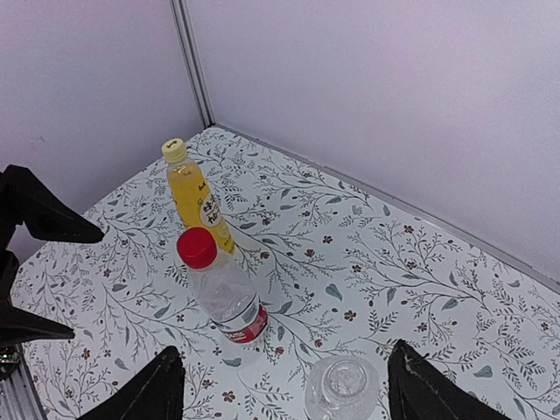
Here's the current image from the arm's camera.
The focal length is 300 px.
Taking the gripper as zero, is the yellow cap at (173,149)'s sideways error toward the camera's right or left? left
With +z pointing forward from the camera, does the red cap at (197,248) have the lesser z coordinate compared with the yellow cap at (173,149)? yes
Suppose the red cap at (197,248) was the goal and the gripper had been traveling to the left as the camera sees it. Has it overshot or stopped short? stopped short
If a waterline drawn on the image rose steadily from its bottom edge, which of the red cap at (197,248) or the yellow cap at (173,149) would it reach first? the red cap
